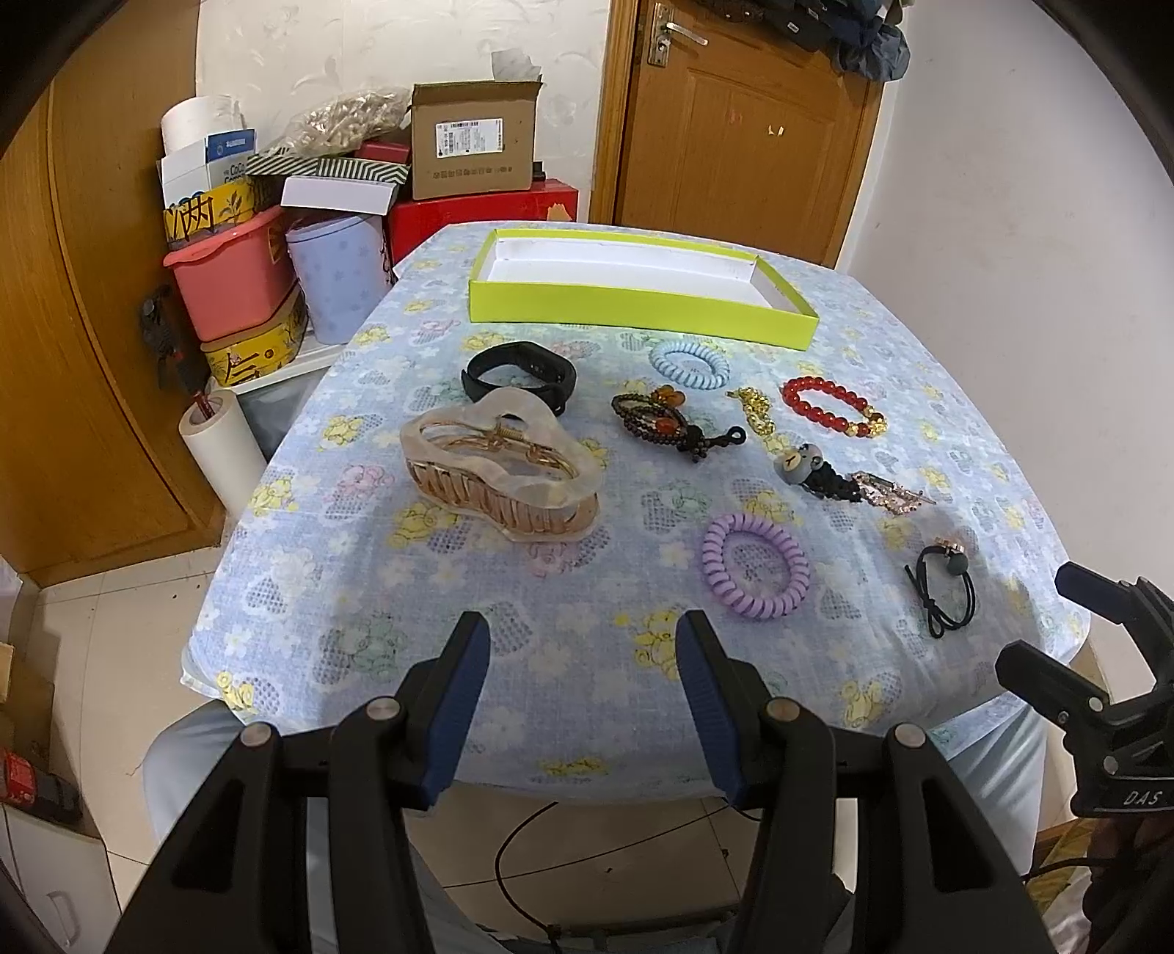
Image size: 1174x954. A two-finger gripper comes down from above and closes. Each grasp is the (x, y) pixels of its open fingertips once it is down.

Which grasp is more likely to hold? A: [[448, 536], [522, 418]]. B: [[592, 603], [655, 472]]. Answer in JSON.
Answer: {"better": "A", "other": "slips"}

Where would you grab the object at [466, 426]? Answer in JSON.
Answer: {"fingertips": [[468, 551], [602, 464]]}

